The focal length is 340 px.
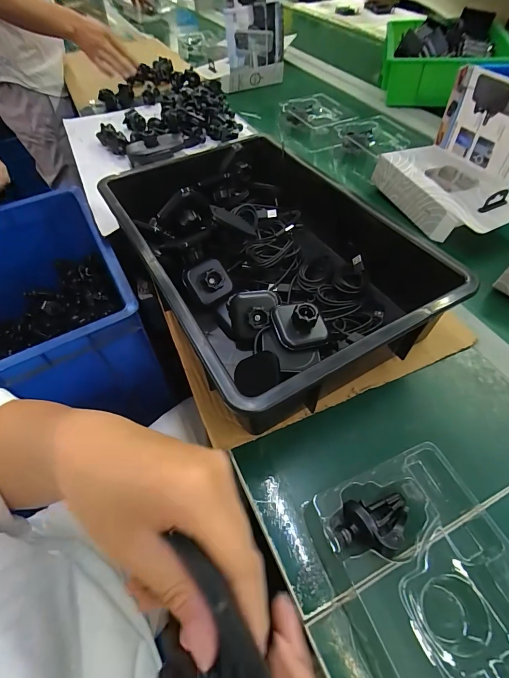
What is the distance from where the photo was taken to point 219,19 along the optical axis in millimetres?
1461

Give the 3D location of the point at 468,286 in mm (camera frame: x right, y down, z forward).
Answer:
(204, -50, 327)

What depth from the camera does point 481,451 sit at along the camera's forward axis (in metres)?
0.33

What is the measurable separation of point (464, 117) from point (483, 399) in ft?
1.53

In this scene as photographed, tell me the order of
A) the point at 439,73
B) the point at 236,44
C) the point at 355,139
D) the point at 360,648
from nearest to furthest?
the point at 360,648 → the point at 355,139 → the point at 439,73 → the point at 236,44

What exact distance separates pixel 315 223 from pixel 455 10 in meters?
1.13

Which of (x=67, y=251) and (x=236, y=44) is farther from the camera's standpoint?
(x=236, y=44)

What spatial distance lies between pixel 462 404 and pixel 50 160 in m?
1.39

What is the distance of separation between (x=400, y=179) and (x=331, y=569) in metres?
0.56

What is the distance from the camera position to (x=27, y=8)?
32.07 inches

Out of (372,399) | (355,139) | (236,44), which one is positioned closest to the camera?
(372,399)

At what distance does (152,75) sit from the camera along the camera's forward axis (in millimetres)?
958

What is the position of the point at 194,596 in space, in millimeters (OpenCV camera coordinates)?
(-25, 108, 144)

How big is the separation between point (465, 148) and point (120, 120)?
0.73 meters

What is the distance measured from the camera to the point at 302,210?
521 millimetres

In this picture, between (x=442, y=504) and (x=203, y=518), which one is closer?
(x=203, y=518)

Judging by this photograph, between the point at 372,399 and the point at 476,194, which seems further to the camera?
the point at 476,194

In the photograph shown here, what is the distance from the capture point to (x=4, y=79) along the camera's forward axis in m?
0.96

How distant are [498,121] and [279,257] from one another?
0.40 metres

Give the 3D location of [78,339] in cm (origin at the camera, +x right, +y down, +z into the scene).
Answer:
(-24.7, 0.0, 48.0)

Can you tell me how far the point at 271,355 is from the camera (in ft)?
1.10

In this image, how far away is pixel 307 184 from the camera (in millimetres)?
481

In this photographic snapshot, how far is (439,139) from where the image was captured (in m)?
0.60
